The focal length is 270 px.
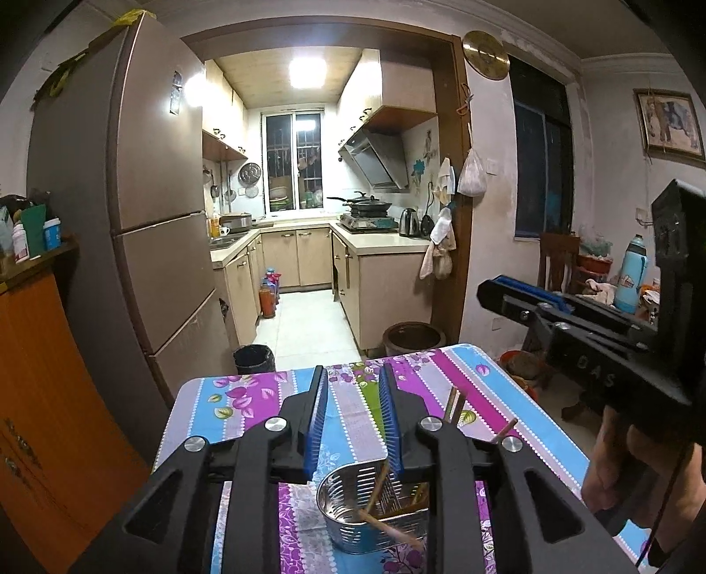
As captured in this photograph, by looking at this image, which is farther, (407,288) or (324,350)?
(324,350)

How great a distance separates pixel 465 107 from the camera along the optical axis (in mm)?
1084

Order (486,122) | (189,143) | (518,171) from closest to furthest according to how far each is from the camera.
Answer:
1. (189,143)
2. (486,122)
3. (518,171)

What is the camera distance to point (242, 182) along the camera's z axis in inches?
113.91

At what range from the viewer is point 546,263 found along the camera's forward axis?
1.553 meters

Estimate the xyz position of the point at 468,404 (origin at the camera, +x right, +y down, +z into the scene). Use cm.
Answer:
(24.1, 21.2, 49.6)

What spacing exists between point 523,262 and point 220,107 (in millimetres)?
2547

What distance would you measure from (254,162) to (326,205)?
1.091 meters

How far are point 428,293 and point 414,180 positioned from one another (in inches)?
34.76

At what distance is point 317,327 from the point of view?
2358mm

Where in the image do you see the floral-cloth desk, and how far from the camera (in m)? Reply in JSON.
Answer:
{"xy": [247, 398], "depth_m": 0.527}

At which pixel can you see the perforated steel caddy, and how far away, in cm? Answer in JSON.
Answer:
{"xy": [349, 526], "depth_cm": 19.1}

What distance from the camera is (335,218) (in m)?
3.039

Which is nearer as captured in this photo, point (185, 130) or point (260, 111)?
point (185, 130)

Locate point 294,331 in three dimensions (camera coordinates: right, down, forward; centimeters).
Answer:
(-50.1, 26.1, 231.3)

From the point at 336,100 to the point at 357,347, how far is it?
9.286 ft

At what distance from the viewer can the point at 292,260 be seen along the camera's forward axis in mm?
2973

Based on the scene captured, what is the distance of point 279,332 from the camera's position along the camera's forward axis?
2.299m

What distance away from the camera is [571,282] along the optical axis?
151.5cm
